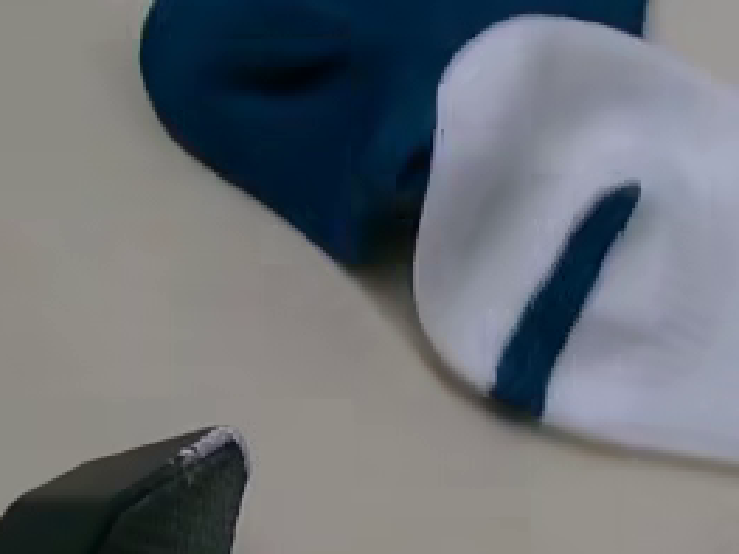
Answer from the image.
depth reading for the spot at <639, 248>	17 centimeters.
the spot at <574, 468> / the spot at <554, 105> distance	6 centimeters.
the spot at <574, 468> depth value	15 centimeters.
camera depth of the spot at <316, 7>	19 centimeters.
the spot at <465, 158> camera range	16 centimeters.
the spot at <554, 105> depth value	18 centimeters.
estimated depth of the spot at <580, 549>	14 centimeters.
